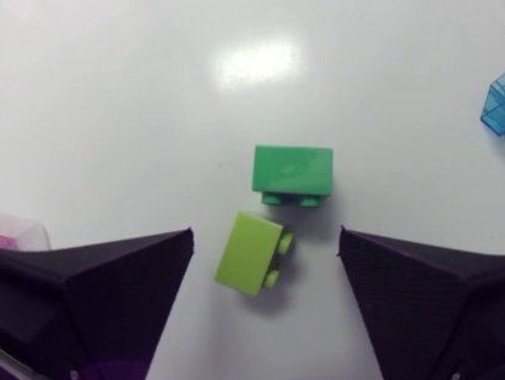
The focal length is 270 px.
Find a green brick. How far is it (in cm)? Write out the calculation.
Pixel: (295, 174)
Opposite edges: (253, 174), (331, 177)
Apparent span = sqrt((331 - 253)^2 + (177 - 174)^2) = 78 px
Actual span: about 3.1 cm
Distance = focal length * actual span / apparent span = 270 * 3.1 / 78 = 10.7 cm
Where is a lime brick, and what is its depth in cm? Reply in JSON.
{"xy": [251, 254], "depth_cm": 10.5}
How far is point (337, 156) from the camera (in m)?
0.14
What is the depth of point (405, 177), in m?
0.13
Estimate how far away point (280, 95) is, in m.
0.15
